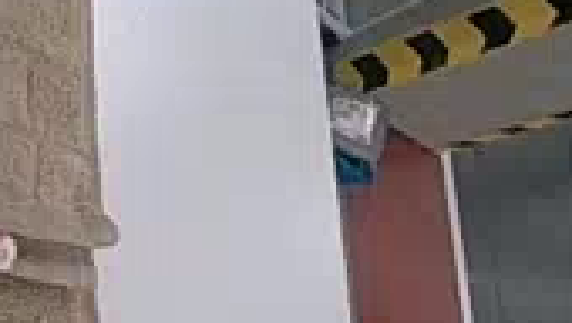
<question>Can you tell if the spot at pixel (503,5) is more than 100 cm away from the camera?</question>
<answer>Yes.</answer>
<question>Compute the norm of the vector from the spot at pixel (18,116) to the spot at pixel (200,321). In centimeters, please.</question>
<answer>About 13 cm.</answer>
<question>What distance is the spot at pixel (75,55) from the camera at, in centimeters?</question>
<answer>About 28 cm.</answer>
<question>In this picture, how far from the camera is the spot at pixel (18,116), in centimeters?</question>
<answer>About 25 cm.</answer>
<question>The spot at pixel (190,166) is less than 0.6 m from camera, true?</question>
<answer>Yes.</answer>
